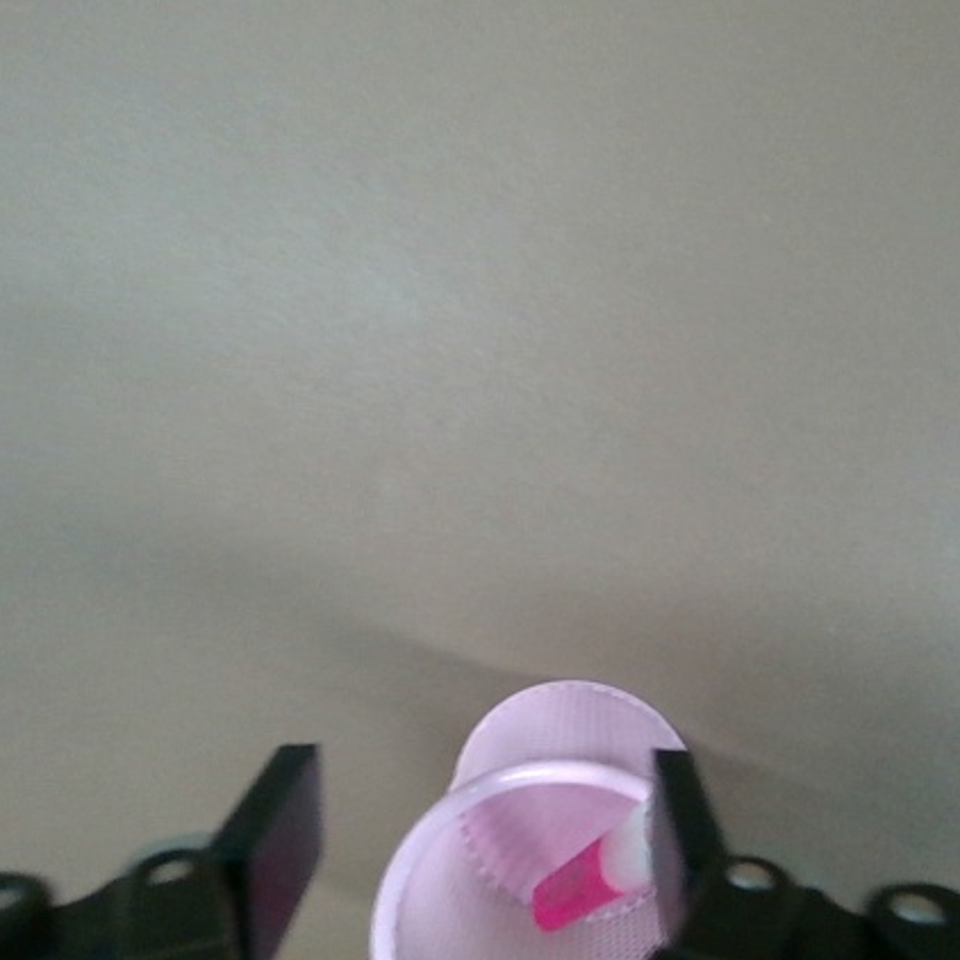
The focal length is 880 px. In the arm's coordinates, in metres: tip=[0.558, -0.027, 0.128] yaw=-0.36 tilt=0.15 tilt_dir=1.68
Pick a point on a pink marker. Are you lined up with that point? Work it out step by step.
Pink marker: pixel (610, 870)
Spot straight below the gripper: (493, 804)
Offset right in the picture ≈ 0.023 m
Offset up in the picture ≈ -0.029 m
Picture right, in the arm's axes = (cos(yaw), sin(yaw)) = (cos(-0.36), sin(-0.36)) = (0.936, -0.352)
Picture up, in the arm's axes = (-sin(yaw), cos(yaw)) = (0.352, 0.936)
Move = offset right × picture right + offset up × picture up = 0.023 × (0.936, -0.352) + (-0.029) × (0.352, 0.936) = (0.011, -0.035) m
Goal = tip + move = (0.558, -0.027) + (0.011, -0.035) = (0.569, -0.062) m
Distance to move = √(0.011² + (-0.035)²) = 0.037 m
Lined up (within 0.02 m)? 0.037 ≥ 0.02, so no
